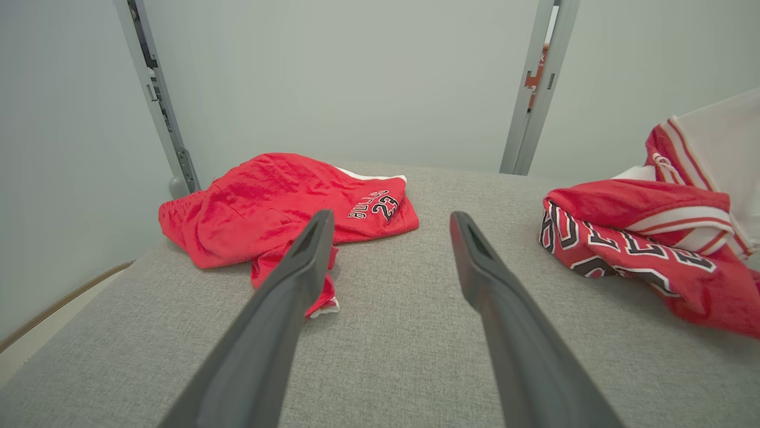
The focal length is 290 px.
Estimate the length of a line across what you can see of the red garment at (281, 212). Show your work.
Physical size ≈ 24.9 cm
Opposite edges: (184, 249), (377, 177)
Apparent size = √((377 - 184)² + (249 - 177)²) = 206 px
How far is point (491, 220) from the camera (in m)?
0.343
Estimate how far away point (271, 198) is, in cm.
36.8
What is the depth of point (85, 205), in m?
0.509
